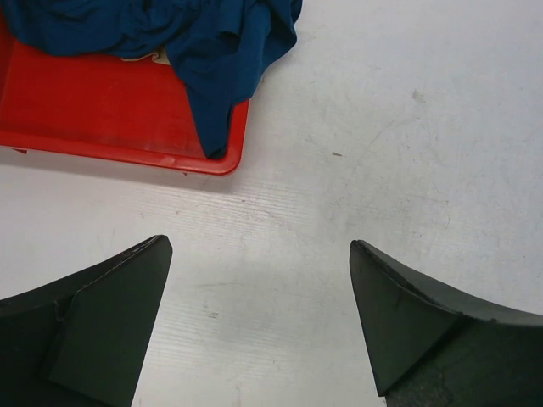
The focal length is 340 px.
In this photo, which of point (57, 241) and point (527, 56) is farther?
point (527, 56)

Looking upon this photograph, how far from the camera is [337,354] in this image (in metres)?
0.37

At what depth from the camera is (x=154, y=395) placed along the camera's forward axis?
1.158 ft

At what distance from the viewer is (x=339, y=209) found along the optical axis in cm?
39.0

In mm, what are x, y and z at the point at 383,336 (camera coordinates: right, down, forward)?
(36, 41, 105)

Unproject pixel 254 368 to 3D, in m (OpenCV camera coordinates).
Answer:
(-0.016, 0.177, 0.364)

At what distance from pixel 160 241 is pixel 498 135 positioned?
445mm

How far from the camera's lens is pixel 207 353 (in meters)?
0.36

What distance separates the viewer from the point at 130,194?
0.37 meters

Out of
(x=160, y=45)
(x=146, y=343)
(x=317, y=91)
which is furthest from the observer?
(x=317, y=91)

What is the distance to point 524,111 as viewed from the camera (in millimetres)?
422

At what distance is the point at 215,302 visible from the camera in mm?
368

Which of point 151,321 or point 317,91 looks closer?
point 151,321

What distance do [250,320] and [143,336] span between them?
0.26 meters

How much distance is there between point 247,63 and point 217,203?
0.15 metres

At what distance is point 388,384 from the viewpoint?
0.328 ft

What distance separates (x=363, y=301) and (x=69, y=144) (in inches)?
11.47
